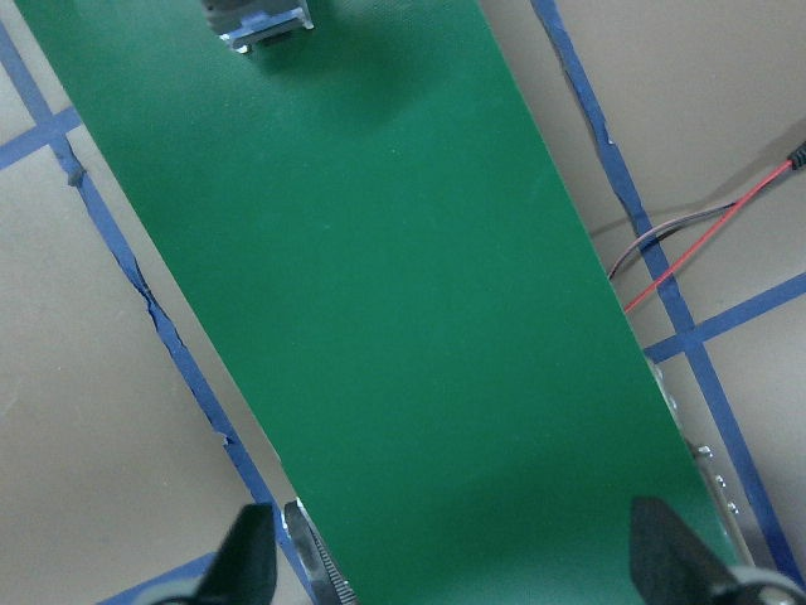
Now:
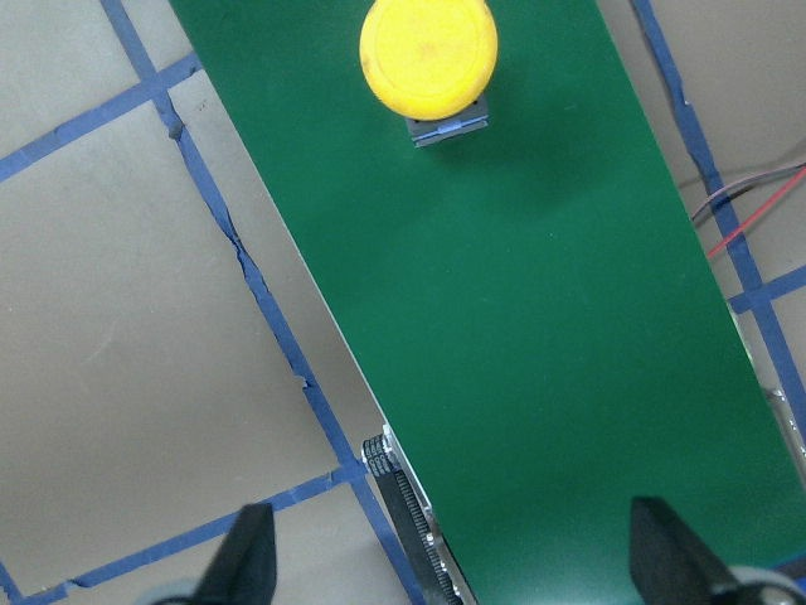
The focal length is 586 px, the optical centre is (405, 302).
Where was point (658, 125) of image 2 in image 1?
[582, 165]
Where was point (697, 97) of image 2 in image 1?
[621, 136]
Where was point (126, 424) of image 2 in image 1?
[37, 487]
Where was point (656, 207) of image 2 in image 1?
[571, 263]
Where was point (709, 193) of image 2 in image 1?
[637, 235]
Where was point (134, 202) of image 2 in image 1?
[34, 253]
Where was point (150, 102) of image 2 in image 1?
[47, 147]
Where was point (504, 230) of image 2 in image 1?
[413, 290]
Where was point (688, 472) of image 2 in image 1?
[615, 536]
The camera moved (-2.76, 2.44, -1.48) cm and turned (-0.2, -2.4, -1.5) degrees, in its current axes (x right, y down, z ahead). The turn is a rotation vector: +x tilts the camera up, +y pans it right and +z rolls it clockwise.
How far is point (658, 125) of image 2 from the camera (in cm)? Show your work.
In image 1: (582, 165)
Lens distortion: small
With the camera's turn undone = (582, 165) rotated by (0.2, 2.4, 1.5) degrees = (613, 166)
Parallax in x = 613 - 658 = -45 px
Pixels from centre = 613 - 405 = 208 px
Depth = (focal length * move right - pixels from centre * move ahead) / parallax = (586 * (-2.76) - 208 * (-1.48)) / (-45) = (-1617.36 - (-307.84)) / (-45) = -1309.52 / (-45) = 29.1 cm
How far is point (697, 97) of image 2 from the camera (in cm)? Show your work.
In image 1: (621, 136)
Lens distortion: small
With the camera's turn undone = (621, 136) rotated by (0.2, 2.4, 1.5) degrees = (654, 137)
Parallax in x = 654 - 697 = -43 px
Pixels from centre = 654 - 405 = 249 px
Depth = (focal length * move right - pixels from centre * move ahead) / parallax = (586 * (-2.76) - 249 * (-1.48)) / (-43) = (-1617.36 - (-368.52)) / (-43) = -1248.84 / (-43) = 29.0 cm
